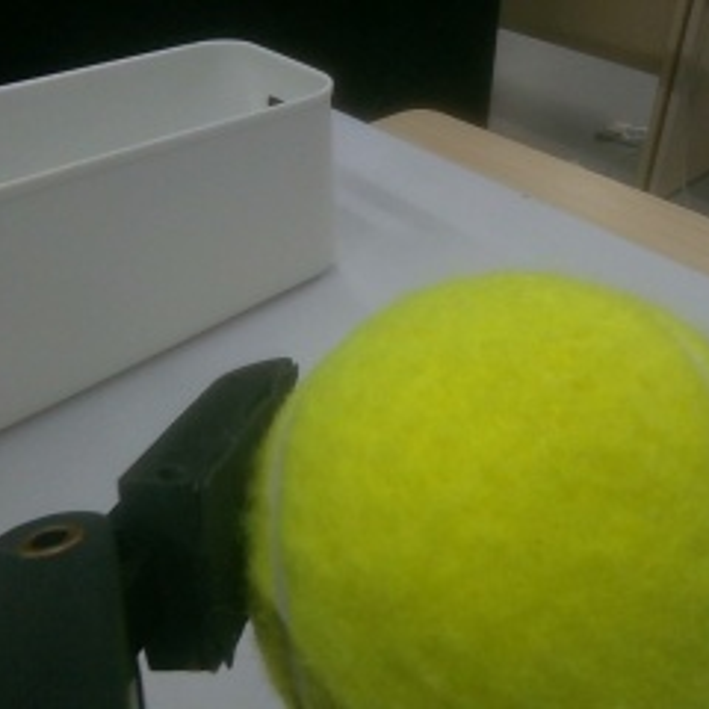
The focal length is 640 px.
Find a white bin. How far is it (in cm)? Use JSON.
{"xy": [69, 214], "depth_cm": 22.3}
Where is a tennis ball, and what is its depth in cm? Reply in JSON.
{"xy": [524, 530], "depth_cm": 5.0}
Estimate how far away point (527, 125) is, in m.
2.087
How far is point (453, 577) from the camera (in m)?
0.050
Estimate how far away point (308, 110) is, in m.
0.272
